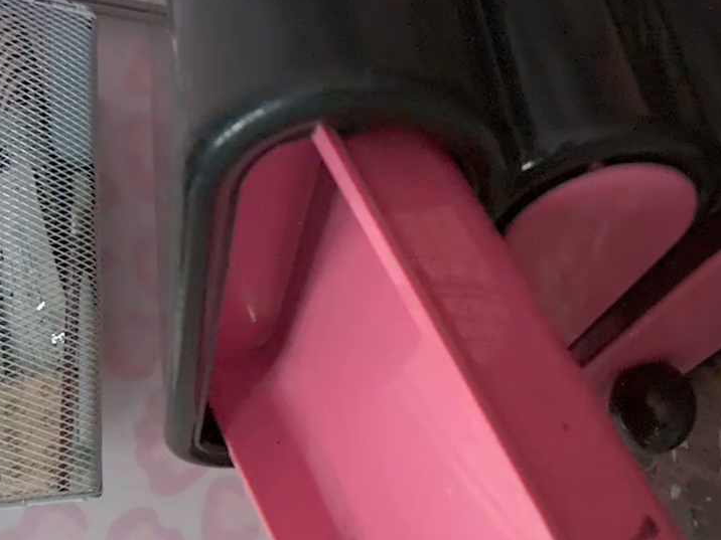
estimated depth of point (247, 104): 12.3 cm.
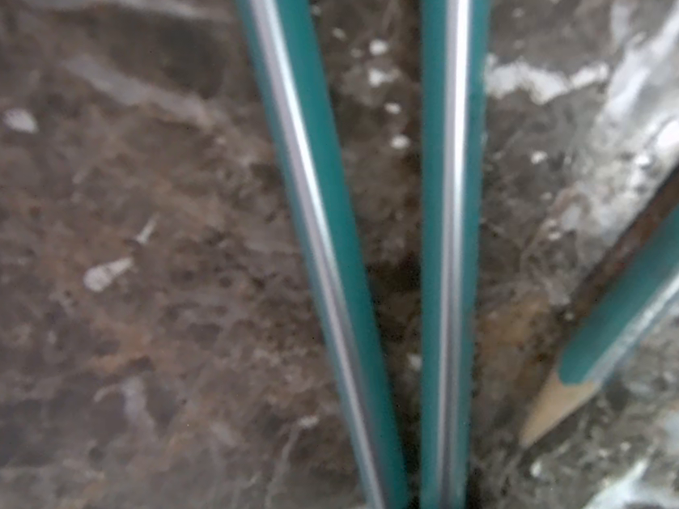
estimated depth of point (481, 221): 6.9 cm.
